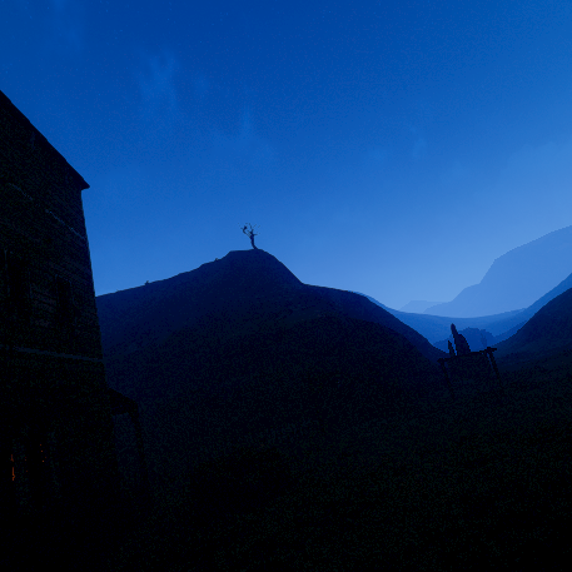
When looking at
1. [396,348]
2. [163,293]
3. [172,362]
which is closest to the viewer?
[396,348]

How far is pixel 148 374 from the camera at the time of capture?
3078cm

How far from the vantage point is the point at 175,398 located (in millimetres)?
23833

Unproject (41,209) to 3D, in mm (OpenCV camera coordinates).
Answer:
(-6456, -2021, 11029)

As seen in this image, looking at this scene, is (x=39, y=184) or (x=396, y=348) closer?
(x=39, y=184)

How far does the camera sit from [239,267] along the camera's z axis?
5185 cm

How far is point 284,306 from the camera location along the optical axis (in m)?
37.1

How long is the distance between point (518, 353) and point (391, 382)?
22849 millimetres

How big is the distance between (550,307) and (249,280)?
4013cm

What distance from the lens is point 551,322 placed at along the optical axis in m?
44.8

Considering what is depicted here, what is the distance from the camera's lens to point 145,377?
30.7m

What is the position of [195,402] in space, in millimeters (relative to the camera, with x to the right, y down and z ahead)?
(-5069, 6581, 22849)

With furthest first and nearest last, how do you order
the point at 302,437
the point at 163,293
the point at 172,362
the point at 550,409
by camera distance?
1. the point at 163,293
2. the point at 172,362
3. the point at 302,437
4. the point at 550,409

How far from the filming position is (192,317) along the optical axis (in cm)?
4342

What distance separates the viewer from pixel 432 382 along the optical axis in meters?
25.6

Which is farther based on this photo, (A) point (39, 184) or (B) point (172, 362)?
(B) point (172, 362)

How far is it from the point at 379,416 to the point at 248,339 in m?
12.1

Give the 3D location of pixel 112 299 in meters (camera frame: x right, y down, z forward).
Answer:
(-23.45, 1.88, 55.52)

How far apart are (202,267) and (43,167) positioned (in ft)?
142

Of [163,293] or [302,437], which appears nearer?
[302,437]

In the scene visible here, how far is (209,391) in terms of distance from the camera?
2346cm

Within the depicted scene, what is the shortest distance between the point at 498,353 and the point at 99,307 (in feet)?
173

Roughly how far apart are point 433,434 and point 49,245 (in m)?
13.2
